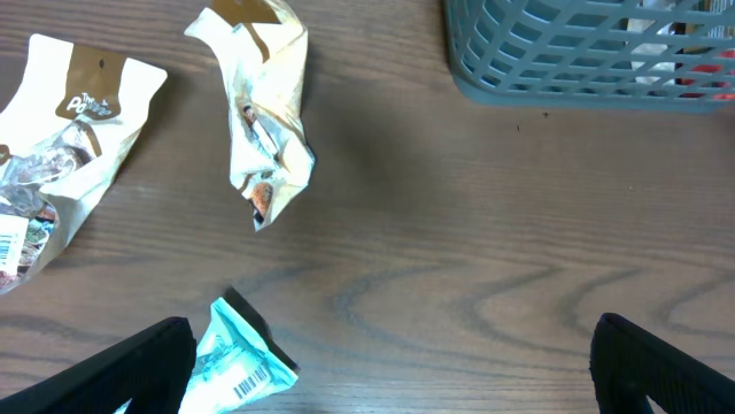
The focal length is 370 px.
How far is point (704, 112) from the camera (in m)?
0.41
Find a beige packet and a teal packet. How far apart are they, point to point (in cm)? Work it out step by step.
Beige packet: pixel (75, 114), depth ≈ 32.2 cm
Teal packet: pixel (244, 372), depth ≈ 27.0 cm
Gap across the image ≈ 26.0 cm
Depth gap = 32.2 - 27.0 = 5.2 cm
Distance = √(gap across the image² + depth gap²) = √(26.0² + 5.2²) = 26.5 cm
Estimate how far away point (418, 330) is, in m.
0.32
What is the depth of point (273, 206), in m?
0.32
